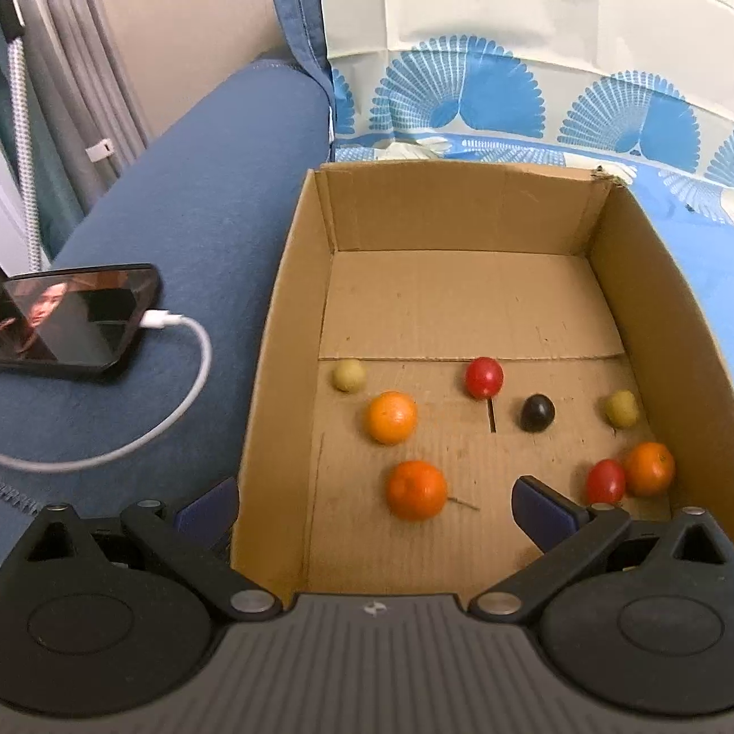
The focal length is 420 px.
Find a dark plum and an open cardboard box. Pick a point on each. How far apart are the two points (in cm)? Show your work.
Dark plum: at (537, 413), depth ≈ 28.4 cm
Open cardboard box: at (300, 317), depth ≈ 28.7 cm
Offset across the image ≈ 18.1 cm
Depth offset = 28.7 - 28.4 = 0.3 cm
Total distance = √(offset across the image² + depth offset²) = √(18.1² + 0.3²) = 18.1 cm
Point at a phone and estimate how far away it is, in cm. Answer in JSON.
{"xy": [62, 322], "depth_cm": 19.3}
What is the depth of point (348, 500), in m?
0.27
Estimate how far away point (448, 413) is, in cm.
31.1
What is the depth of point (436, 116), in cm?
52.8
